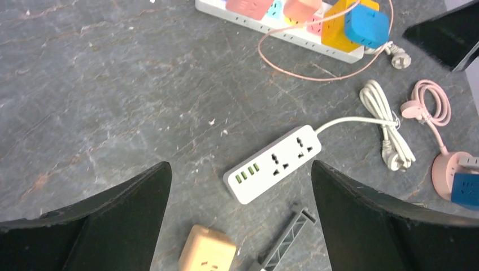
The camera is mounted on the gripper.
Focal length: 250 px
Measure the sideways offset of the power strip at (x=271, y=164) from the jaws. Roughly is fine.
Answer: That's 4 centimetres to the right.
Find the depth of the power strip at (x=271, y=164). Roughly is fine.
Answer: Maybe 36 centimetres.
